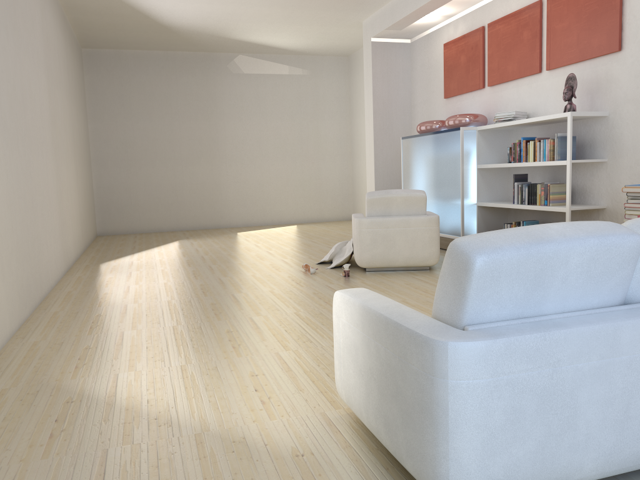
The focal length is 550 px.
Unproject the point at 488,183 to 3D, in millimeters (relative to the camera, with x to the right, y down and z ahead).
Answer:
(2114, -710, 6956)

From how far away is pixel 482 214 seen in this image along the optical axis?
22.9 ft

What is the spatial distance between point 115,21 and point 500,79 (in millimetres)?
6000

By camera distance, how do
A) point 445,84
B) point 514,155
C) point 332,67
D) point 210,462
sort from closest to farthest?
point 210,462, point 514,155, point 445,84, point 332,67

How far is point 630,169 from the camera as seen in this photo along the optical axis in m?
5.27

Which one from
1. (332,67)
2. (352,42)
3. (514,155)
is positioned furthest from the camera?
(332,67)

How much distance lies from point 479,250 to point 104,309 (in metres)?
3.78

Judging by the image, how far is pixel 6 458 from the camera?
2132 millimetres

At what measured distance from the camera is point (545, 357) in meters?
1.60

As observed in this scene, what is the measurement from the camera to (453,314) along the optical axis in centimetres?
170

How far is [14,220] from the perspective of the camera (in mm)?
4169

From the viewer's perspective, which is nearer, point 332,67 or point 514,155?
point 514,155

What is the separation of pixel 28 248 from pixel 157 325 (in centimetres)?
146

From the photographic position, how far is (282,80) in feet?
38.5

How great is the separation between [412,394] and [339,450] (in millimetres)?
571

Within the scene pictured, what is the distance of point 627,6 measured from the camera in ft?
17.0

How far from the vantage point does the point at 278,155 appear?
38.9ft

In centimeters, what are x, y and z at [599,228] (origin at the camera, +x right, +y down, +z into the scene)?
(89, -4, 177)

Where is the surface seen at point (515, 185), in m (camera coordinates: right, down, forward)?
(2.21, -0.62, 6.28)

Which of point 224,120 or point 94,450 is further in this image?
point 224,120

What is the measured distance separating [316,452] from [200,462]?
0.43 metres

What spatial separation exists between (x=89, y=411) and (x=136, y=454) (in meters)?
0.54

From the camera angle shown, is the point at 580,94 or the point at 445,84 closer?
the point at 580,94
